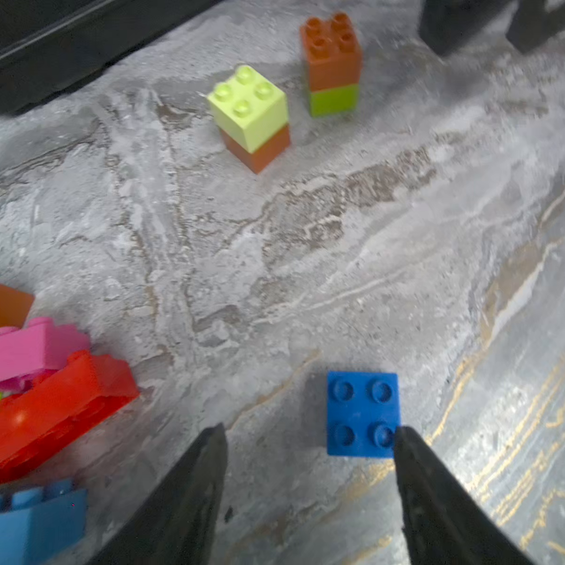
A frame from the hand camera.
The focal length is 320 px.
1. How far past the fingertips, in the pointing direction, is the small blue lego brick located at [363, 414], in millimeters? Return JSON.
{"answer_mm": 31}
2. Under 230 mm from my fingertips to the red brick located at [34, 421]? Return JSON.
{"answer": true}
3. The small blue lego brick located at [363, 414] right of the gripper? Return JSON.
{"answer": true}
